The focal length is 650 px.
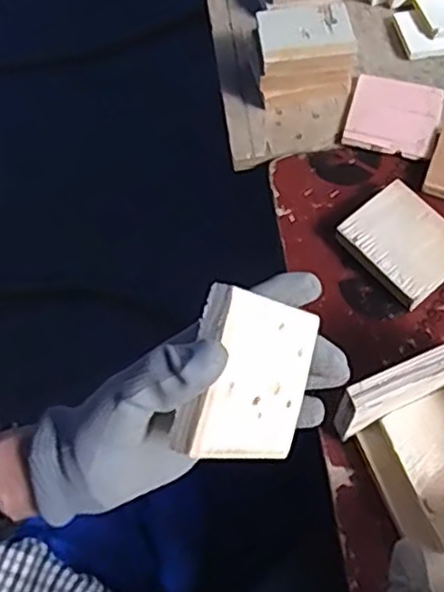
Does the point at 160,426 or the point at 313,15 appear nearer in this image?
the point at 160,426

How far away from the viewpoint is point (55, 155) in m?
1.368

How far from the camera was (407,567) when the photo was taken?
1.387ft

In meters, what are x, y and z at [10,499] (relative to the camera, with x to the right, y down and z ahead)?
(-0.111, 0.103, 0.381)

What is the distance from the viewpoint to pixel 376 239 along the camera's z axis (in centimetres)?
54.5

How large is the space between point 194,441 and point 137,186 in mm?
1047

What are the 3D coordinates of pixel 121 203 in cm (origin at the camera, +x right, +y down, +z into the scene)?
(-20.0, -19.1, 131.5)

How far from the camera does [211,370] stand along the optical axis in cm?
31.8

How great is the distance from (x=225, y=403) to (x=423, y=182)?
13.15 inches

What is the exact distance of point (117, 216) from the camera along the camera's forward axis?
51.43 inches

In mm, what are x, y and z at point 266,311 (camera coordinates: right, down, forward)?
(25, 6, 358)

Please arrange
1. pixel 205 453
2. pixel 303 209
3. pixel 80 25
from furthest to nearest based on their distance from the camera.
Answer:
pixel 80 25
pixel 303 209
pixel 205 453

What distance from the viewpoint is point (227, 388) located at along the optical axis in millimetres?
343

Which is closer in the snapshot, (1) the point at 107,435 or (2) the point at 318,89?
(1) the point at 107,435

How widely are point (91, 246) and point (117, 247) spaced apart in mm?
55

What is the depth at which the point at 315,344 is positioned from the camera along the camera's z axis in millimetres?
405

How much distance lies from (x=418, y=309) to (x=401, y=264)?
39mm

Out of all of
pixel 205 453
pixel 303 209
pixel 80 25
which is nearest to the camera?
pixel 205 453

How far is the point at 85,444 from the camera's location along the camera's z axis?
34.9 centimetres

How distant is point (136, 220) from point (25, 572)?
0.881 meters

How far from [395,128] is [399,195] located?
8.3cm

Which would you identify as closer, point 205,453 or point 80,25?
point 205,453

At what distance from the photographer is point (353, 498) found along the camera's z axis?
49.5 centimetres
